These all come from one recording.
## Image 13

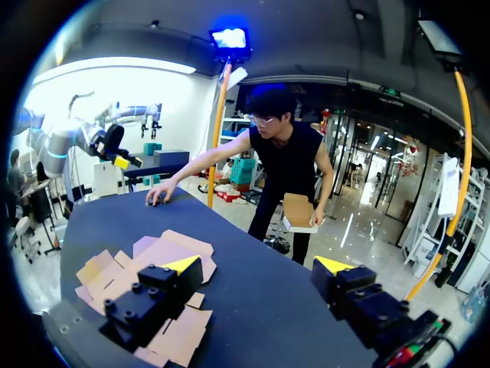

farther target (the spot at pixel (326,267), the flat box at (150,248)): The flat box at (150,248)
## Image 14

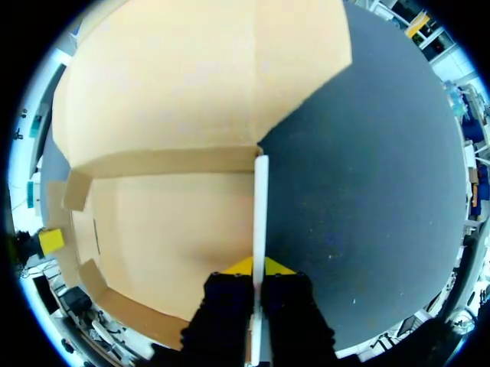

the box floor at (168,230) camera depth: 10.5 cm
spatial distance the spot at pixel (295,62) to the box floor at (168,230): 17.4 cm
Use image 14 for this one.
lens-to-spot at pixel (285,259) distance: 10.5 cm
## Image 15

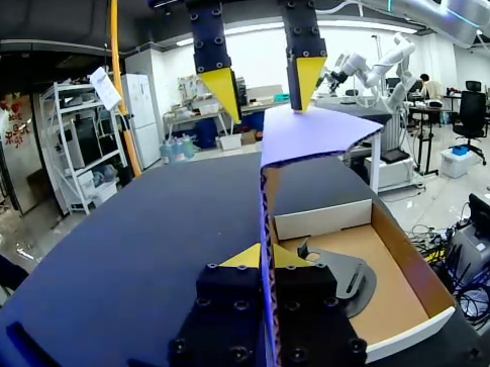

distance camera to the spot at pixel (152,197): 50.8 cm
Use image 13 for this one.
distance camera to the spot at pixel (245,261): 44.5 cm
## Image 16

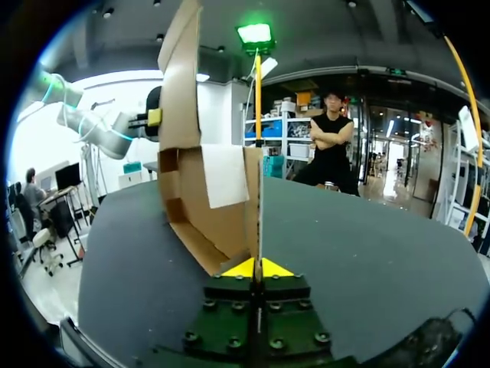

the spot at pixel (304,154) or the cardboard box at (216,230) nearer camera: The cardboard box at (216,230)
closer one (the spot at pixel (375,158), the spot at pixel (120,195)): The spot at pixel (120,195)
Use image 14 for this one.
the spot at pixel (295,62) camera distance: 10.2 cm
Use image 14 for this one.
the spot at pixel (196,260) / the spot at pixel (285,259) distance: 6.4 cm
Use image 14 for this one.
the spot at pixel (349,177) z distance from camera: 10.3 cm
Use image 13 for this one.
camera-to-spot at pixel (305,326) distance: 25.7 cm
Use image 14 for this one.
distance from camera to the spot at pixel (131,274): 10.7 cm
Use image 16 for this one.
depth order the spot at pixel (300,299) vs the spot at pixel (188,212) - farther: The spot at pixel (188,212)
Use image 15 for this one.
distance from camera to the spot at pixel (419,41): 329.6 cm
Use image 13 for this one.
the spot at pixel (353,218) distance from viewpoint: 293.6 cm
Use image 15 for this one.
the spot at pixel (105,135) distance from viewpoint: 304.7 cm
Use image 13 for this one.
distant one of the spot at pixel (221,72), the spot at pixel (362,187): The spot at pixel (362,187)
